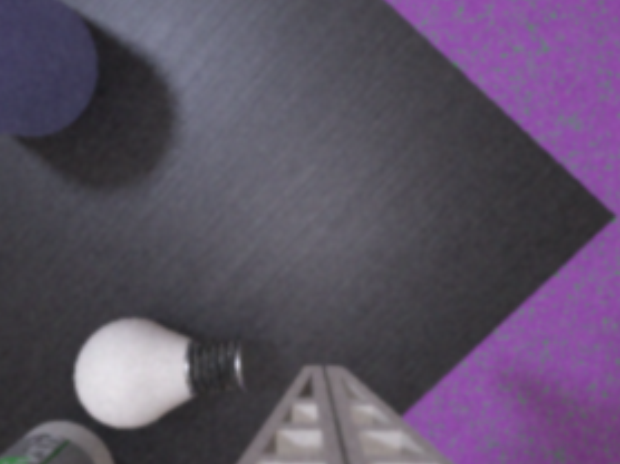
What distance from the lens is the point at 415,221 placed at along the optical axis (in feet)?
0.93

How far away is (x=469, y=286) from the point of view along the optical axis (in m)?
0.28

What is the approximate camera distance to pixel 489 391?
0.29 meters

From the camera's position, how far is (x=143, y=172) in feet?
0.96

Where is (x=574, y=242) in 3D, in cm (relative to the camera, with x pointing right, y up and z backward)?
(12.4, -0.5, -27.8)

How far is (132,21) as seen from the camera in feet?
0.93

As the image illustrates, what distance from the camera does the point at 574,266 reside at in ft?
0.92

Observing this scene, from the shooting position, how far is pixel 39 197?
0.30 meters

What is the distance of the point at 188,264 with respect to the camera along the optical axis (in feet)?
0.97
